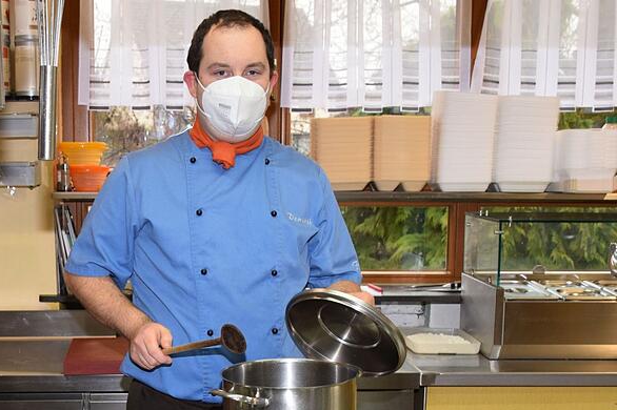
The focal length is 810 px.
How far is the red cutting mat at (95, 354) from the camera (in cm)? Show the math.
Endpoints: (65, 355), (125, 355)
Actual span ≈ 17.8 cm
Apparent span = 125 - 65 = 60 px
Distance = focal length × actual span / apparent span = 810 × 17.8 / 60 = 240.3 cm
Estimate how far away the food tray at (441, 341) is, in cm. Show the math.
Endpoints: (405, 341), (479, 341)
Actual span ≈ 23.0 cm
Apparent span = 479 - 405 = 74 px
Distance = focal length × actual span / apparent span = 810 × 23.0 / 74 = 251.8 cm
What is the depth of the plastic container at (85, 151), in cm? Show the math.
Endpoints: (58, 149), (107, 149)
Actual span ≈ 16.7 cm
Apparent span = 107 - 58 = 49 px
Distance = focal length × actual span / apparent span = 810 × 16.7 / 49 = 276.1 cm
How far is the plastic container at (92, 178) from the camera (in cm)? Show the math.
Endpoints: (69, 171), (110, 171)
Actual span ≈ 13.6 cm
Apparent span = 110 - 69 = 41 px
Distance = focal length × actual span / apparent span = 810 × 13.6 / 41 = 268.7 cm
